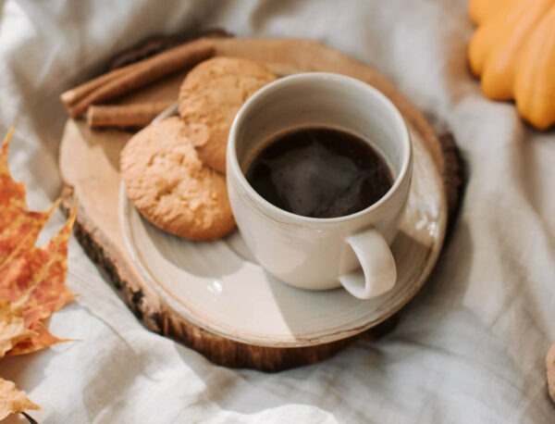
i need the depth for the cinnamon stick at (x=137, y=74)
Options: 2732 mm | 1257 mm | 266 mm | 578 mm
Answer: 578 mm
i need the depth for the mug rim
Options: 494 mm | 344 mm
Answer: 494 mm
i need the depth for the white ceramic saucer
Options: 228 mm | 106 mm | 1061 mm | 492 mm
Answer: 492 mm
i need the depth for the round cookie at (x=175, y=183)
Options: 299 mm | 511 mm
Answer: 511 mm
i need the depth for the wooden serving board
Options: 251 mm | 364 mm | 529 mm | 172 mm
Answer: 529 mm
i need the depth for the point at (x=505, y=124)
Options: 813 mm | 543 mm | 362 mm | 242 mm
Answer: 543 mm
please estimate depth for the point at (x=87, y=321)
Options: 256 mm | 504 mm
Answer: 504 mm
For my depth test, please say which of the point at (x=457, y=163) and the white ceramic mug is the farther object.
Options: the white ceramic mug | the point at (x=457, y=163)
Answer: the point at (x=457, y=163)
